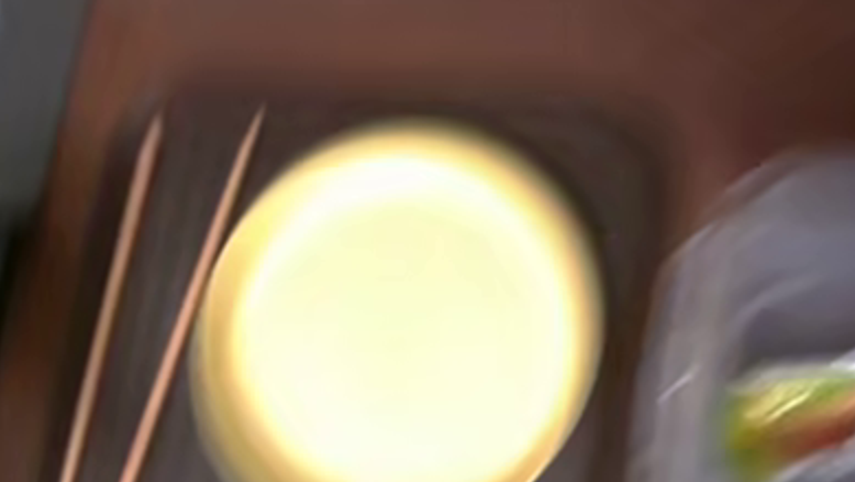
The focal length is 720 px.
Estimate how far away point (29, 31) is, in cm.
41.4
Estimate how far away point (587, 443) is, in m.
0.301
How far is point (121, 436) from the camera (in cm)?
39.5
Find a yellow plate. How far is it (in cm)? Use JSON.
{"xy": [398, 342], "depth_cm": 33.7}
